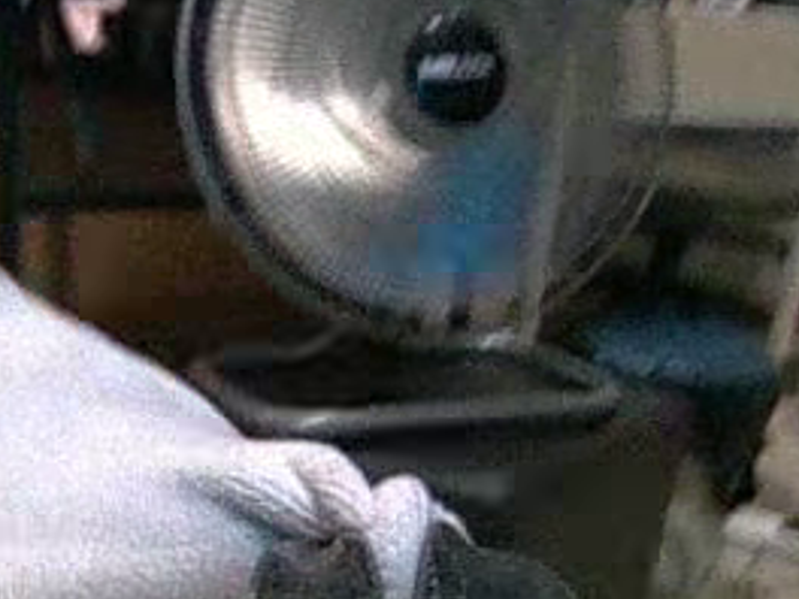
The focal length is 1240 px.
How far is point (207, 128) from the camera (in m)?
1.002
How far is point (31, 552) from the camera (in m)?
0.115
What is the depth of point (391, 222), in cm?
104.0
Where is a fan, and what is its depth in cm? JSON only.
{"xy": [425, 43], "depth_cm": 100.4}
